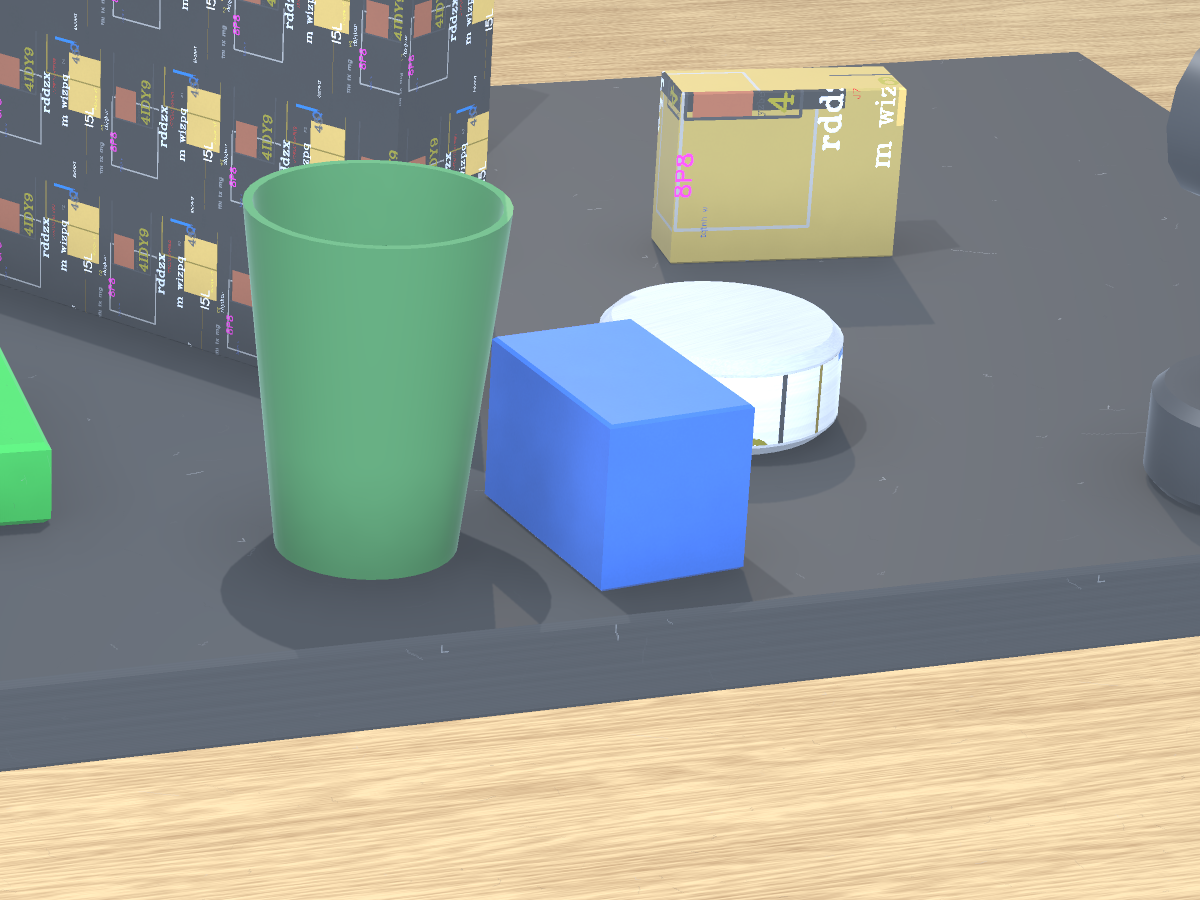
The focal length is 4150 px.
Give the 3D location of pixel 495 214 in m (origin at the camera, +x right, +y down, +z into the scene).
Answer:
(-0.033, -0.074, 1.301)

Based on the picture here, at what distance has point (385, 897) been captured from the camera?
2632 mm

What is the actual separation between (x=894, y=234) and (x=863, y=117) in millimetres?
68

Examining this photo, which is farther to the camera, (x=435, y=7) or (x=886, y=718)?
(x=886, y=718)

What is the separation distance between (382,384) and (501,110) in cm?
50.2

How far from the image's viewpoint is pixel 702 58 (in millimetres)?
4355

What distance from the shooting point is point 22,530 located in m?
1.324

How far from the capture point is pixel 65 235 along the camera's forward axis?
1.501m

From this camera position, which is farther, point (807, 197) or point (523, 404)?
point (807, 197)

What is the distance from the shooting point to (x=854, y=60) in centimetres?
437.8

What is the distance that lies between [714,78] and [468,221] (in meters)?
0.289

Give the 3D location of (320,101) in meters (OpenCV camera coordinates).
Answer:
(-0.095, -0.119, 1.413)

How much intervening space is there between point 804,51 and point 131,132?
2.972 m

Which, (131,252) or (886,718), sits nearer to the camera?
(131,252)

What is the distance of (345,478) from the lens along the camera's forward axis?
4.222 feet

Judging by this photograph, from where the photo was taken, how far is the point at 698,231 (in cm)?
158.7

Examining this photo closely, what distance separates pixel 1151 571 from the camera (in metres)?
1.352
